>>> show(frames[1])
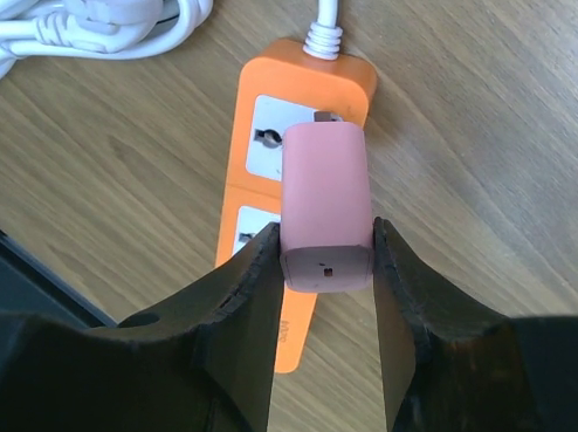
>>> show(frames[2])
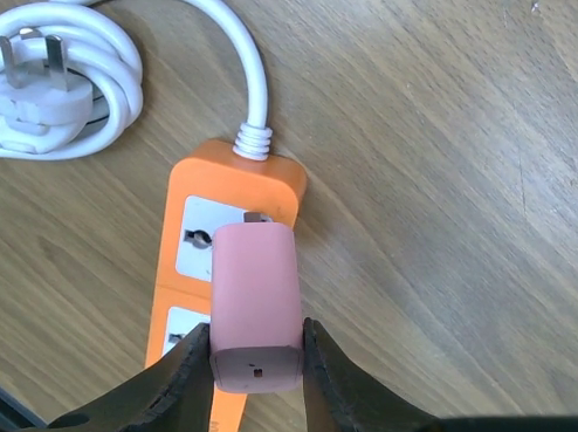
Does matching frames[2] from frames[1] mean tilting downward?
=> no
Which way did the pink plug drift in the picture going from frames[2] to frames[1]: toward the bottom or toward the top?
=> toward the top
